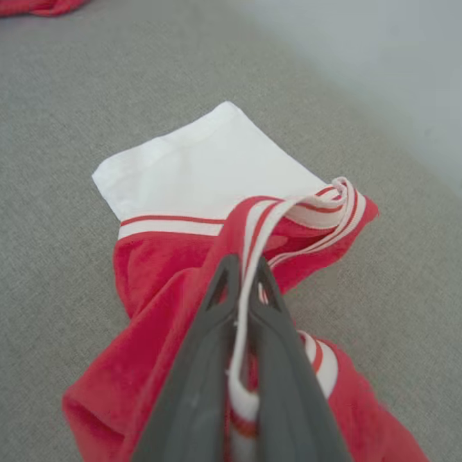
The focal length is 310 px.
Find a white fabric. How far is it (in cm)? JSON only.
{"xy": [213, 164], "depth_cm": 22.9}
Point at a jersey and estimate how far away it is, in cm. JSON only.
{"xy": [210, 196], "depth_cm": 21.8}
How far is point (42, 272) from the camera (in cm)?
18.5
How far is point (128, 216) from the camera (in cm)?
20.2
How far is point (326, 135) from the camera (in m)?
0.276
